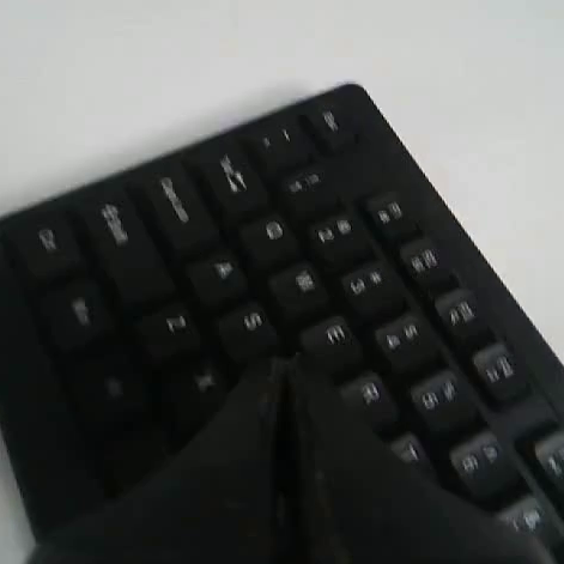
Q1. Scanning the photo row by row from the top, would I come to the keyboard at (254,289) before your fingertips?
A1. yes

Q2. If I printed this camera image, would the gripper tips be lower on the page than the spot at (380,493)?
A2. no

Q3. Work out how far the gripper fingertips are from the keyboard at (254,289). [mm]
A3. about 57 mm

